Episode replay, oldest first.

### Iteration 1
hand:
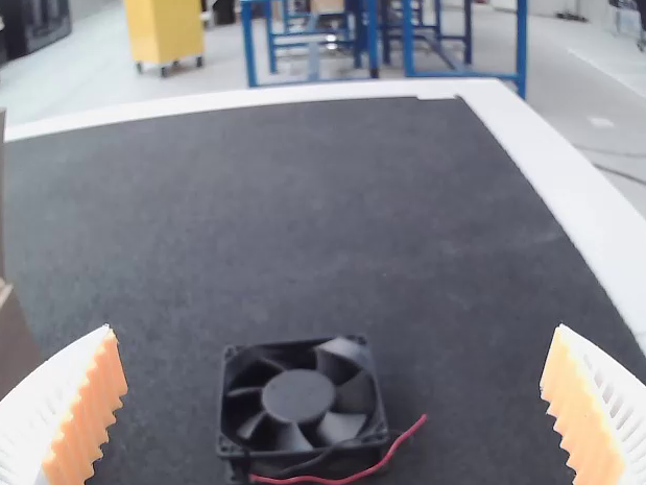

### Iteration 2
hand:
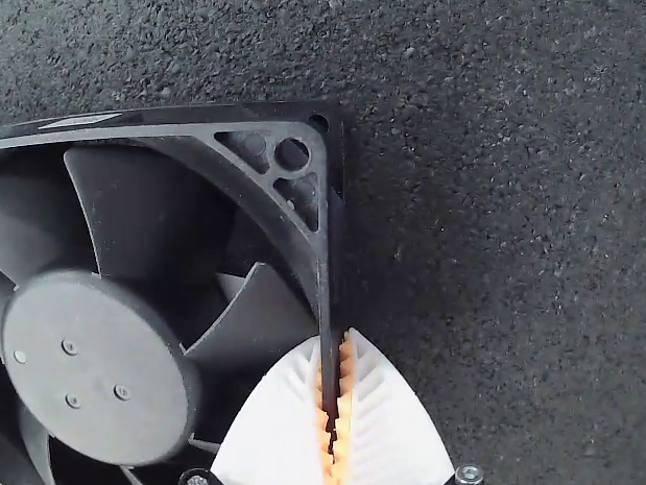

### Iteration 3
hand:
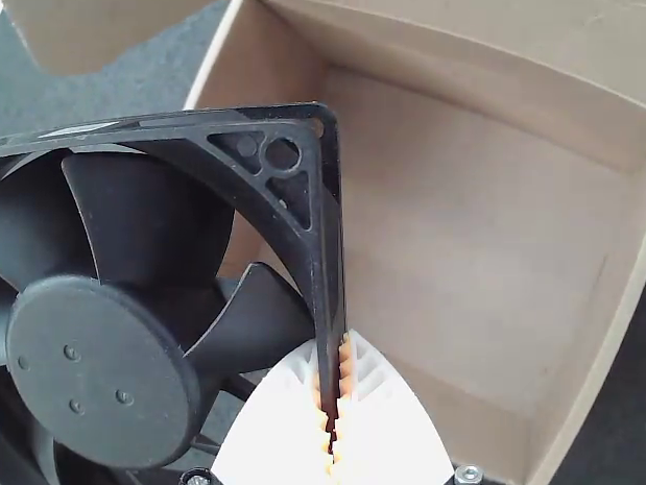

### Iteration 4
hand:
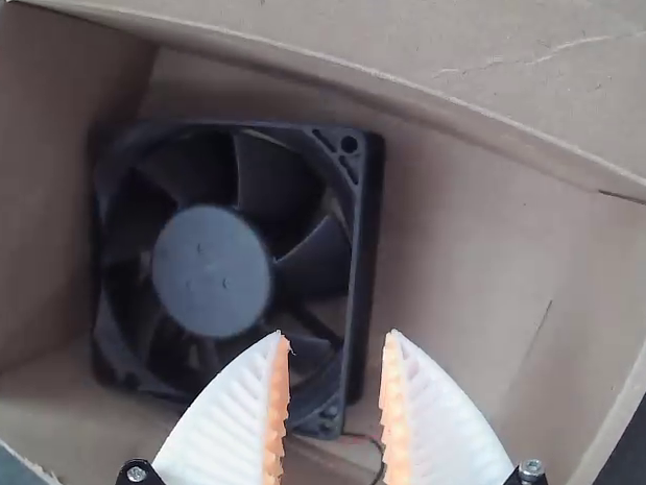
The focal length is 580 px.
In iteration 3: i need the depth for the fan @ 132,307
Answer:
It's about 124 mm away.
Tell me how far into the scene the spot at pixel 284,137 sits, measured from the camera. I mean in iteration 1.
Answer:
Estimated at 795 mm.
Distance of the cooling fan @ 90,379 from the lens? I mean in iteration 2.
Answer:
95 mm, roughly.
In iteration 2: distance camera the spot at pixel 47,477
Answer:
It's 115 mm away.
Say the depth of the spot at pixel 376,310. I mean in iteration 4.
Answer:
Roughly 188 mm from the viewpoint.
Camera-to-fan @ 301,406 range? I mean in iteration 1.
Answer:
312 mm or so.
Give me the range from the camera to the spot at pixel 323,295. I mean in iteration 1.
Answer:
About 454 mm.
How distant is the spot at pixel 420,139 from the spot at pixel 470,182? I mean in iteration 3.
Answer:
32 mm
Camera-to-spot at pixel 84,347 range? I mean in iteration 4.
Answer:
The camera is 208 mm from the spot at pixel 84,347.
